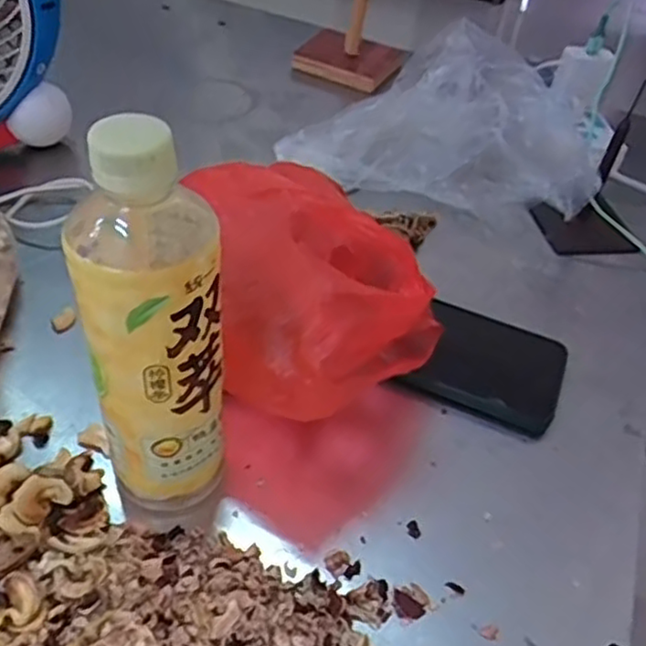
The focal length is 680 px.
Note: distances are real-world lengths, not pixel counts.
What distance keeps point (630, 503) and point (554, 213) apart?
28.7 centimetres

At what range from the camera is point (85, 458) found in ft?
1.262

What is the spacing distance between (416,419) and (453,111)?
1.076 ft

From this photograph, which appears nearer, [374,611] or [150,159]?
[150,159]

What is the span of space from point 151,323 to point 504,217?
41.9cm

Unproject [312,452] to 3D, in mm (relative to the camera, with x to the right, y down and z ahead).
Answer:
(-7, 85, 446)

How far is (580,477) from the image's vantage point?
16.74 inches

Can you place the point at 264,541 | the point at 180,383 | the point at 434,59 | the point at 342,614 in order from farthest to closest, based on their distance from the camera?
the point at 434,59 > the point at 264,541 > the point at 342,614 > the point at 180,383

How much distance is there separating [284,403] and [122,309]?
0.394 feet

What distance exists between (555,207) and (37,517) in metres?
0.497

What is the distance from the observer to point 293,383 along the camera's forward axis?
1.122 feet

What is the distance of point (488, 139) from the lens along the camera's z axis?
2.077ft

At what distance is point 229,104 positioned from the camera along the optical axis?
74.9cm

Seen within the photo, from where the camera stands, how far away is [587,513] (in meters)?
0.407

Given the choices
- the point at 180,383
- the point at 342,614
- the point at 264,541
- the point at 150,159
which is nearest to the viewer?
the point at 150,159

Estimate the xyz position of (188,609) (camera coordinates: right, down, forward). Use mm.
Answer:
(-62, 133, 315)

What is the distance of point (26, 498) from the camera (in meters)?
0.357

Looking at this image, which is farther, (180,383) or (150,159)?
(180,383)

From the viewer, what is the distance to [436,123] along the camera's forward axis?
2.075 ft

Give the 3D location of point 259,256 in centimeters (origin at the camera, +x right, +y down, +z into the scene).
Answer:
(-3.5, -3.7, 37.6)

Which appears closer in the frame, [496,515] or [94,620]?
[94,620]

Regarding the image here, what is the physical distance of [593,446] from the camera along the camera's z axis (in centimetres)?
43.9

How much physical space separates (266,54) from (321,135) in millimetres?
291
